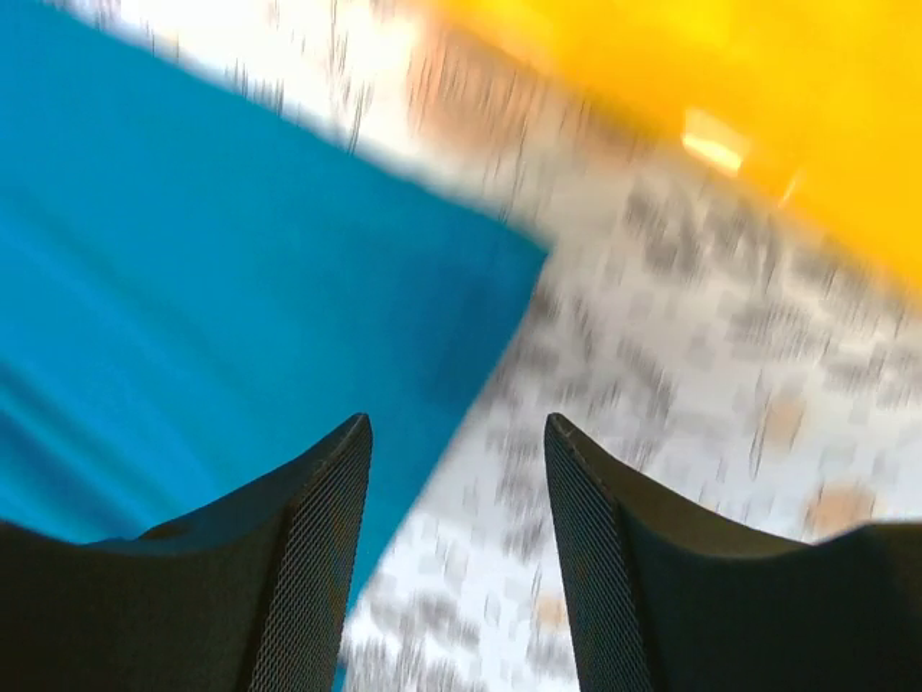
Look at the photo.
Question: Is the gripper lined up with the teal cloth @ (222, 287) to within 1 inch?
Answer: No.

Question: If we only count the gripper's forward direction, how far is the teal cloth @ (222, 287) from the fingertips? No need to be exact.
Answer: Approx. 6 centimetres.

